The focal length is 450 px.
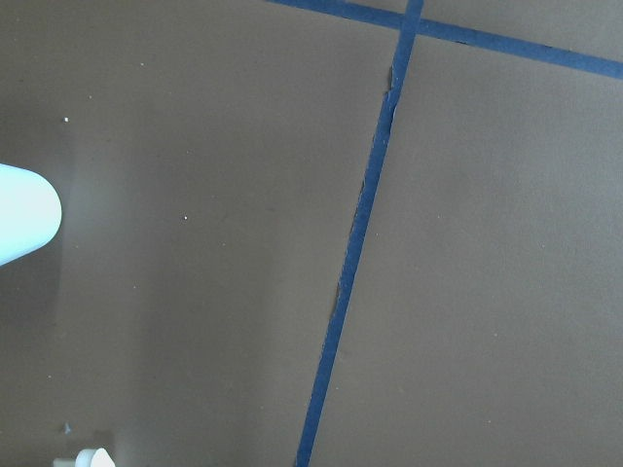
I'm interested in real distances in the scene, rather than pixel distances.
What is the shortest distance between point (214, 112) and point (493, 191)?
19.4 cm

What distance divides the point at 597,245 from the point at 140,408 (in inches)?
13.43

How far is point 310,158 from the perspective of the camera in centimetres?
30.4

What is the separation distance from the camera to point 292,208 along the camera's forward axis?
0.309m

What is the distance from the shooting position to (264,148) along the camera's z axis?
30.5 cm

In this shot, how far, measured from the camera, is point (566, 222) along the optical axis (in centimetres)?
30.1

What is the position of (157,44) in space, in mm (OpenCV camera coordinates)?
(-104, -126, 301)

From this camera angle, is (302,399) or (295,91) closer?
(295,91)

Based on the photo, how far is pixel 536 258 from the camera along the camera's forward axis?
0.305 m

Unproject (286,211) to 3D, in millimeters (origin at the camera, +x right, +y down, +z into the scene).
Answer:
(-18, -14, 309)

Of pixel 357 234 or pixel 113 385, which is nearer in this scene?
pixel 357 234

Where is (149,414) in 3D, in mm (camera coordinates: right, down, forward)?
(-120, 135, 331)

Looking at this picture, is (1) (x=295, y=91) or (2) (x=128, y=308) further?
(2) (x=128, y=308)

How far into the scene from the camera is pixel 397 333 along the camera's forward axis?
0.315 metres

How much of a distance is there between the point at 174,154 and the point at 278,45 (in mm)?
101

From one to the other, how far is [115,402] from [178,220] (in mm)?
145

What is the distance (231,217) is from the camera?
31.2 cm

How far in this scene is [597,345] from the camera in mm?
310

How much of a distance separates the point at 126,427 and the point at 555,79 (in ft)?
1.265

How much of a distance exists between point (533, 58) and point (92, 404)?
1.280 ft

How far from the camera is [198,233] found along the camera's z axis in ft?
1.030
